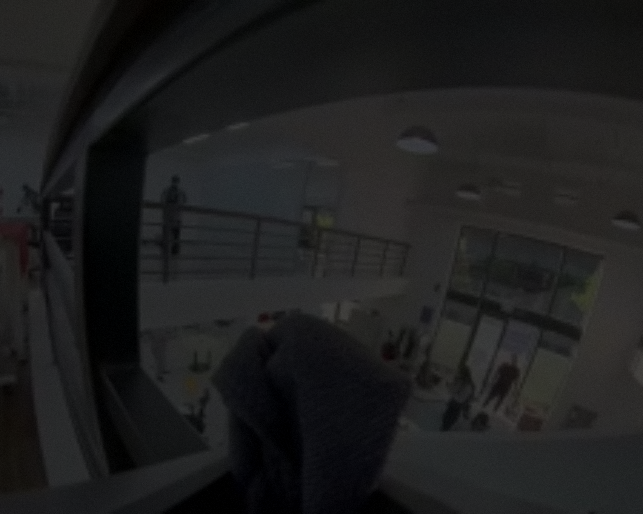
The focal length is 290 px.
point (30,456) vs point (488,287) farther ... Point (488,287).
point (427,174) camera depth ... 723.0 cm.
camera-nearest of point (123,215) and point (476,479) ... Point (123,215).
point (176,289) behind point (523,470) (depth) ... 190.2 cm.
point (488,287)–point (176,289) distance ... 675.8 cm.
